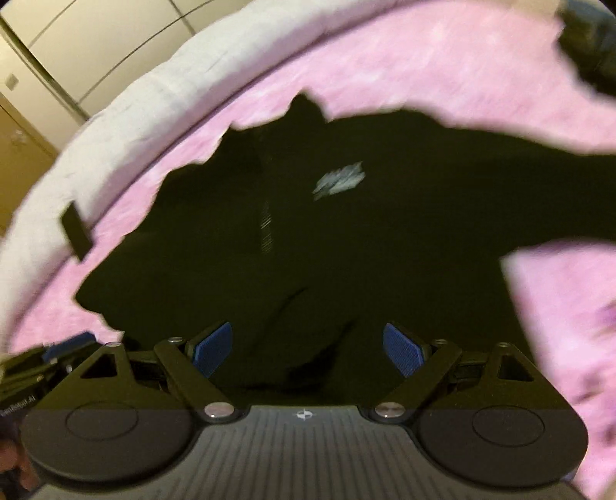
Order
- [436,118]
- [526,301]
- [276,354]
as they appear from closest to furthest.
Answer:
1. [526,301]
2. [276,354]
3. [436,118]

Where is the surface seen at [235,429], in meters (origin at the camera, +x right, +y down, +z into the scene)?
(-0.015, 0.034, 0.051)

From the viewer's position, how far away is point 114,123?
1.800ft

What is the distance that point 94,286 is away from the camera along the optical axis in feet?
1.284

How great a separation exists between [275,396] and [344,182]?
22.3cm

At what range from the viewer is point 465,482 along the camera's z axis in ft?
0.110

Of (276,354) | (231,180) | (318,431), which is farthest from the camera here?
(231,180)

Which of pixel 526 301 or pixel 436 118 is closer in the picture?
pixel 526 301

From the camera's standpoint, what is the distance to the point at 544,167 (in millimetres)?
197

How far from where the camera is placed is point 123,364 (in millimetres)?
69

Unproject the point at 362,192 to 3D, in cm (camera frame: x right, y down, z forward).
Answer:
(5.3, -7.3, 28.0)

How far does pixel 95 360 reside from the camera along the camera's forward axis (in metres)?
0.069

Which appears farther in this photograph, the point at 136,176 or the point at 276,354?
the point at 136,176

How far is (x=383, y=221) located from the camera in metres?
0.257

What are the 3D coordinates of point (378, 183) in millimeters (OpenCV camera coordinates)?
(69, -83, 276)

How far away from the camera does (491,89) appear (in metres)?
0.303

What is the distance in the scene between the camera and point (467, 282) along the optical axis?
0.206 metres

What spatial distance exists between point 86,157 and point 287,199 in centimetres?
64.1

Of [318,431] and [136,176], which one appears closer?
[318,431]

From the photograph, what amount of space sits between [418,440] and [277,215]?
0.291m

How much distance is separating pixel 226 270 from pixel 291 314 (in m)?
0.100

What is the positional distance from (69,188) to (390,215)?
30.29 inches

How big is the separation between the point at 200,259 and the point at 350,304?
198mm
